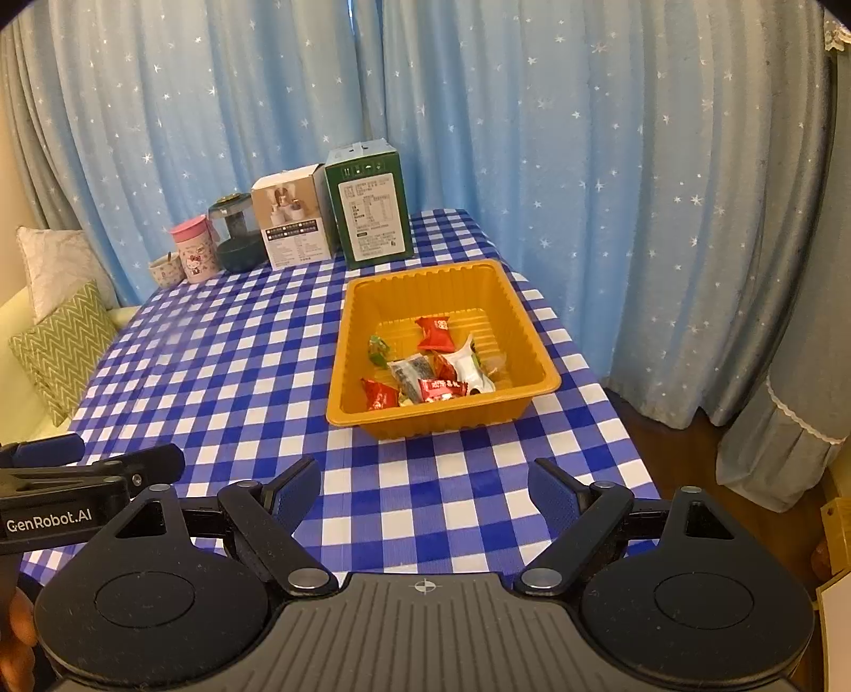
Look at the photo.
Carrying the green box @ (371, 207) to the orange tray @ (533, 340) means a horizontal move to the right in the frame.
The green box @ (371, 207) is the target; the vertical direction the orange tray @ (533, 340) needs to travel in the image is up.
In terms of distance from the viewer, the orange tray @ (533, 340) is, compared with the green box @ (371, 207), closer.
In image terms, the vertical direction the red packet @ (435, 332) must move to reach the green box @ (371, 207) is up.
